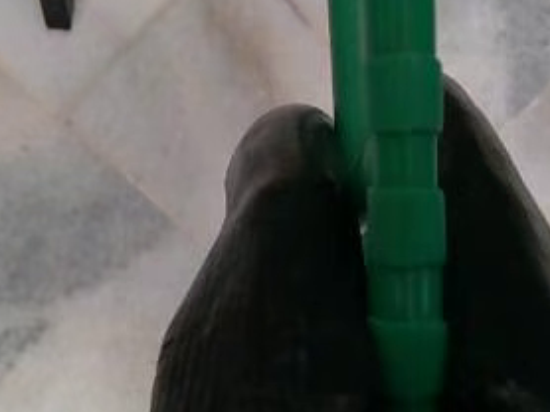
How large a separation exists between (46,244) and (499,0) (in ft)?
1.427

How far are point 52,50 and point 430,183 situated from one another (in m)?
0.661

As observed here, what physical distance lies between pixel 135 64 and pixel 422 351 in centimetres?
64.1

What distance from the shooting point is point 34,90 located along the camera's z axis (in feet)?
2.212

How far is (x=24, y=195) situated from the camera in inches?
26.34

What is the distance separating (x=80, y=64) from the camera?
675 mm

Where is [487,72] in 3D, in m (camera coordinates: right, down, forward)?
(0.178, -0.112, 0.673)

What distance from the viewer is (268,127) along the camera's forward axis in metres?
0.090

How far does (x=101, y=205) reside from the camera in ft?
2.190

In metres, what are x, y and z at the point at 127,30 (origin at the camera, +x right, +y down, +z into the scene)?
(-0.127, -0.149, 0.677)

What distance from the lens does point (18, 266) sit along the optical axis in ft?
2.183

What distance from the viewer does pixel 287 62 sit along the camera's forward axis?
674 millimetres

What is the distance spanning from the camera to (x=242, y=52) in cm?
67.5

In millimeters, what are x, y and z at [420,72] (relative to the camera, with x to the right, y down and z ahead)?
(11, -10, 61)

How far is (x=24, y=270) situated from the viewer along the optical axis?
66.5 cm
